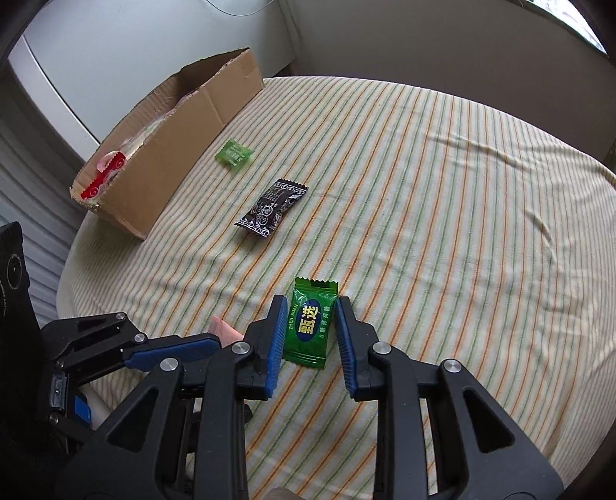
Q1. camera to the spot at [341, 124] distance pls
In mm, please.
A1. 193 mm

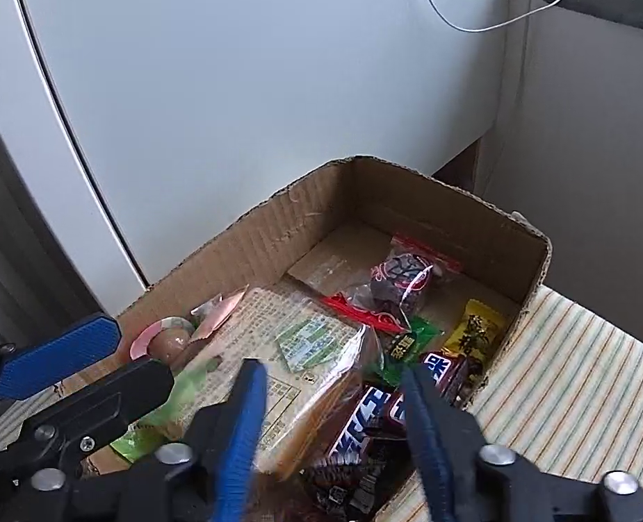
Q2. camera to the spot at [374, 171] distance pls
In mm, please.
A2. 307 mm

